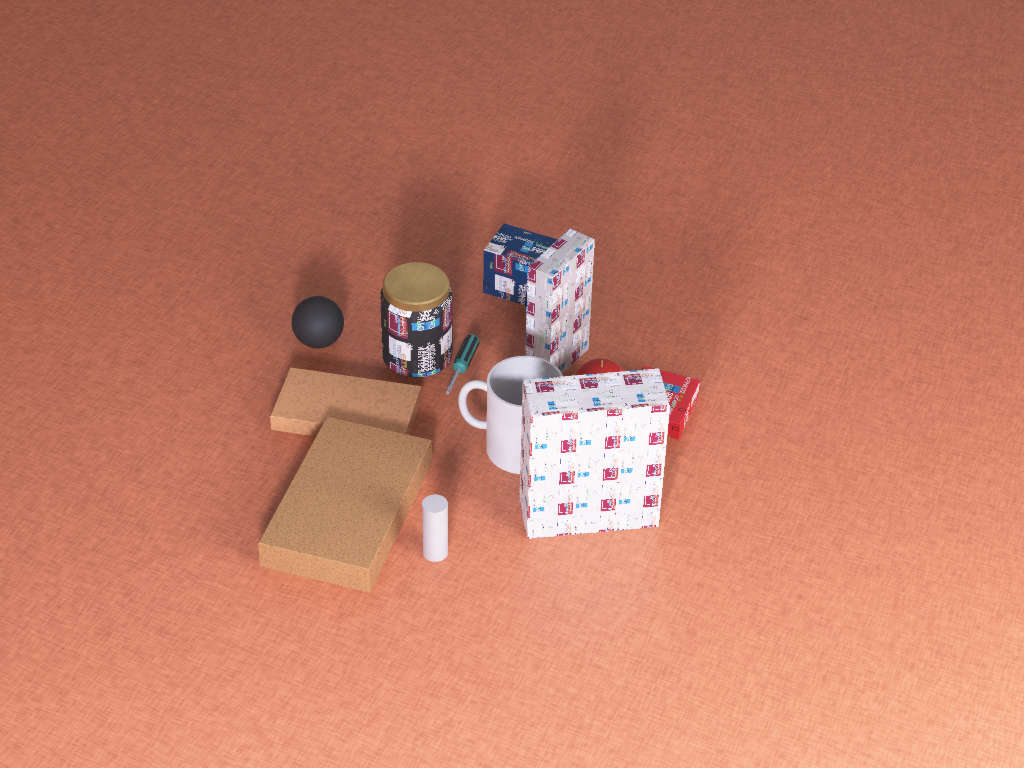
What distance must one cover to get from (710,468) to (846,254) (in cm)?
46.8

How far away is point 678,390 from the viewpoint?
2.58m

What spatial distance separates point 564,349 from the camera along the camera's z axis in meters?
2.61

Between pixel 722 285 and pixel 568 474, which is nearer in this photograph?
pixel 568 474

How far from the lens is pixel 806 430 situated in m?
2.57

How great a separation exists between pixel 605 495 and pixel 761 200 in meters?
0.69

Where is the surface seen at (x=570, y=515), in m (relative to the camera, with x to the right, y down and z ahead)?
(0.068, 0.152, 2.410)

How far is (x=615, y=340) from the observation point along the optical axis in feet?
8.82

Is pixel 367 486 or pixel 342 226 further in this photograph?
pixel 342 226

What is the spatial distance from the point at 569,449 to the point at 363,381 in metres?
0.36

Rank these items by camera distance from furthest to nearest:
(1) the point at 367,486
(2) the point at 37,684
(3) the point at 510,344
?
(3) the point at 510,344 → (1) the point at 367,486 → (2) the point at 37,684

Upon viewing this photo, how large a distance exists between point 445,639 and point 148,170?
96.5cm

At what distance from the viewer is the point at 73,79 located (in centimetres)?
310.5

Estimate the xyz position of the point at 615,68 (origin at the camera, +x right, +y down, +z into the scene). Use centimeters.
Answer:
(15.6, -47.7, 315.2)

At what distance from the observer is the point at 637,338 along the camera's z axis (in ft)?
8.84

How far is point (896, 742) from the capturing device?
221.6cm

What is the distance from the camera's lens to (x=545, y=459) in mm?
2342
